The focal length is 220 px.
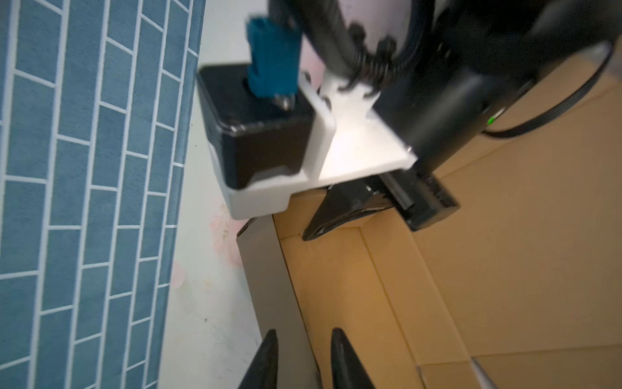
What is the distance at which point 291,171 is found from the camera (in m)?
0.08

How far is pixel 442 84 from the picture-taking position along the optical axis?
0.306 ft

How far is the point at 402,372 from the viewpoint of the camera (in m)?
0.21

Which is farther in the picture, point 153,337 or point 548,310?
point 153,337

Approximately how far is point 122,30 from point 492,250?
575 millimetres

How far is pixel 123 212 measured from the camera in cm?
39.5

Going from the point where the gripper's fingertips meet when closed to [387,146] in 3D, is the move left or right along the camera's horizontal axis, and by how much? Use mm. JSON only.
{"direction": "right", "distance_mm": 40}

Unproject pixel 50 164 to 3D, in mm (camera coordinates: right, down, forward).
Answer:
(-361, -66, 312)

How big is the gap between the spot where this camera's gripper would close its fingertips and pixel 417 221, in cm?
7.8

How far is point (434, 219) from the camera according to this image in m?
0.11

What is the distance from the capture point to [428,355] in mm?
214

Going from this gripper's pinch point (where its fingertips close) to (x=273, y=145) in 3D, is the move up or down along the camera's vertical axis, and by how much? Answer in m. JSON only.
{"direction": "up", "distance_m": 0.069}

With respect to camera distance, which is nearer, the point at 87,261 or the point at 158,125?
the point at 87,261

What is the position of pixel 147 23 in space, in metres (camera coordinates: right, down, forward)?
(-0.271, -0.309, 0.382)

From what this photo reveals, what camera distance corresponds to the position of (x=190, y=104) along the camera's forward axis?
1.498 feet

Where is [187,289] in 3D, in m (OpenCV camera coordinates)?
(-0.224, 0.138, 0.424)

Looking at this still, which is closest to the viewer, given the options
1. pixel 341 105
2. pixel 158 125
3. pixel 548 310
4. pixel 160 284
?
pixel 341 105

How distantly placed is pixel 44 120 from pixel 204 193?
0.22 m

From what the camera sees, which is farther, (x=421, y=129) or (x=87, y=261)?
(x=87, y=261)

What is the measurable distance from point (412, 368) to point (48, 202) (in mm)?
516

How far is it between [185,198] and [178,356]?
0.955 ft

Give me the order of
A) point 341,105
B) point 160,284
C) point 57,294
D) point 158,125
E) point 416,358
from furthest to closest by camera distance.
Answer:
point 160,284, point 158,125, point 57,294, point 416,358, point 341,105

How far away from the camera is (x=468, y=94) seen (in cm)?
9.0

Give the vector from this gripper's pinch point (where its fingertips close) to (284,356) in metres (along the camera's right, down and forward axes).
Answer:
(-0.009, 0.020, 0.021)

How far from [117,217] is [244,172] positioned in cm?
44.8

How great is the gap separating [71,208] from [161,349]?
339mm

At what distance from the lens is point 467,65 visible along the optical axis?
0.09 metres
